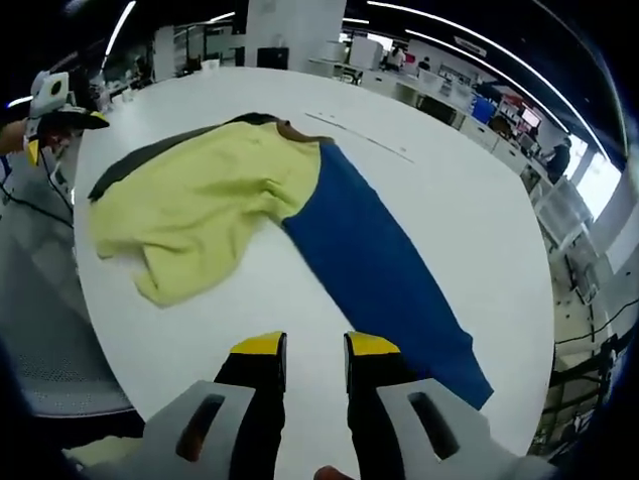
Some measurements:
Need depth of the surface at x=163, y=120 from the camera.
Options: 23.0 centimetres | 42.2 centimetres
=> 42.2 centimetres
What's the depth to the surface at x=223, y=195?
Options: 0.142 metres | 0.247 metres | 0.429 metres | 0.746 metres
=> 0.247 metres
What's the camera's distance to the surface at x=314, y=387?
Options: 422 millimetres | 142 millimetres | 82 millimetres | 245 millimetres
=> 142 millimetres
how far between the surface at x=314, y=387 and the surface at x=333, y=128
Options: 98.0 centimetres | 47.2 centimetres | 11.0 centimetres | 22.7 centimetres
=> 47.2 centimetres
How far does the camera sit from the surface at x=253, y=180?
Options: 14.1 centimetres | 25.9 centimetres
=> 25.9 centimetres
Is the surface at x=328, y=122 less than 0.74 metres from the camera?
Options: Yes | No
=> Yes
